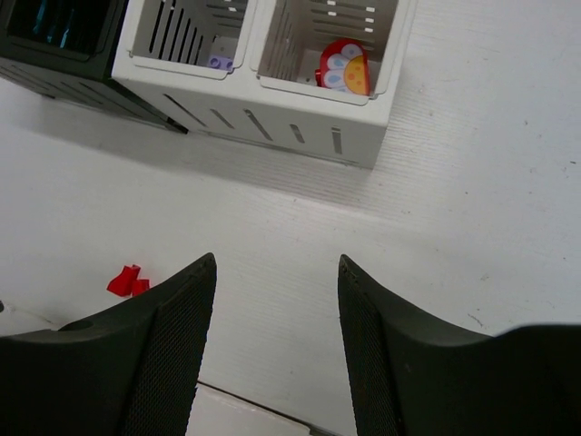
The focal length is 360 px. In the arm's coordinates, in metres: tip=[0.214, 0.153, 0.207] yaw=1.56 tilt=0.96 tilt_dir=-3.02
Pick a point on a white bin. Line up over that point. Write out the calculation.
White bin: at (267, 102)
Where the gripper would land: (321, 253)
Error right in the image: about -0.021 m
Error up in the image: about 0.096 m
Image right, in the arm's axes = (cos(yaw), sin(yaw)) = (cos(1.56), sin(1.56)) = (0.011, 1.000)
Image up, in the arm's axes = (-sin(yaw), cos(yaw)) = (-1.000, 0.011)
Move = error right * image right + error up * image up = -0.021 * (0.011, 1.000) + 0.096 * (-1.000, 0.011) = (-0.096, -0.020) m
Target = tip + move = (0.214, 0.153) + (-0.096, -0.020) = (0.118, 0.133) m
Length of the move = sqrt((-0.096)^2 + (-0.020)^2) = 0.098 m
Lined up before the move (within 0.02 m)? 0.098 >= 0.02, so no
